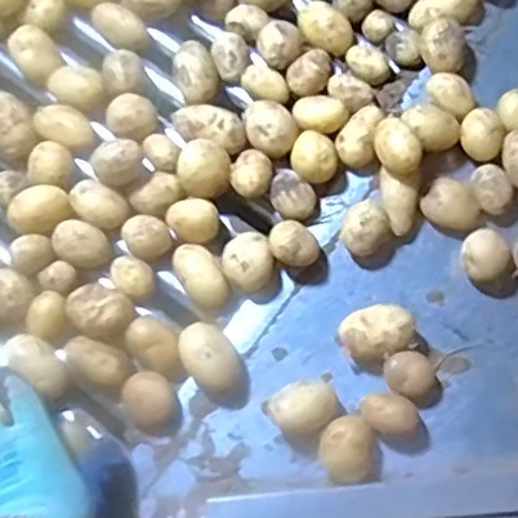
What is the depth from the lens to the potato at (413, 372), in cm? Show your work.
Edge pixels: (383, 375), (436, 375)
True span parallel to the image plane ≈ 3.8 cm
Apparent span = 436 - 383 = 53 px
Focal length ≈ 740 px
Distance from the camera = focal length × true span / apparent span = 740 × 3.8 / 53 = 53.1 cm
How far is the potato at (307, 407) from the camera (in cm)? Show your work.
Edge pixels: (277, 426), (333, 386)
True span parallel to the image plane ≈ 4.8 cm
Apparent span = √((333 - 277)² + (426 - 386)²) = 69 px
Distance from the camera = focal length × true span / apparent span = 740 × 4.8 / 69 = 51.5 cm
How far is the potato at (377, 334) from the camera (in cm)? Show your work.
Edge pixels: (337, 332), (416, 332)
True span parallel to the image plane ≈ 5.7 cm
Apparent span = 416 - 337 = 79 px
Distance from the camera = focal length × true span / apparent span = 740 × 5.7 / 79 = 53.4 cm
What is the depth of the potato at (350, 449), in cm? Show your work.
Edge pixels: (347, 414), (347, 484)
True span parallel to the image plane ≈ 4.8 cm
Apparent span = 484 - 414 = 70 px
Distance from the camera = focal length × true span / apparent span = 740 × 4.8 / 70 = 50.7 cm
